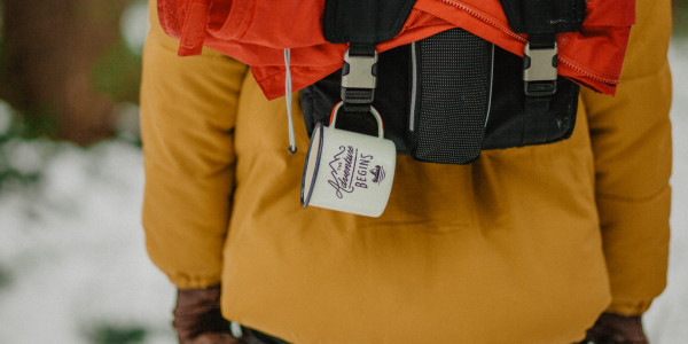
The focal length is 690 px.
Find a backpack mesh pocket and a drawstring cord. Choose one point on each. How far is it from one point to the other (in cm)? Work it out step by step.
Backpack mesh pocket: pixel (450, 96), depth ≈ 62.1 cm
Drawstring cord: pixel (289, 100), depth ≈ 65.4 cm
Gap in the image plane ≈ 14.6 cm
Depth gap = 65.4 - 62.1 = 3.3 cm
Total distance = sqrt(gap in the image plane^2 + depth gap^2) = sqrt(14.6^2 + 3.3^2) = 15.0 cm
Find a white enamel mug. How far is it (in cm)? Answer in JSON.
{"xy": [349, 169], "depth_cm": 61.4}
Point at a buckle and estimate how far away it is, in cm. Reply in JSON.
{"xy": [359, 77], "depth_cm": 61.4}
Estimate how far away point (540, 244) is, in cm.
72.9
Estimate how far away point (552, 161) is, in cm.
74.6
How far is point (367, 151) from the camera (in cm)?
61.6
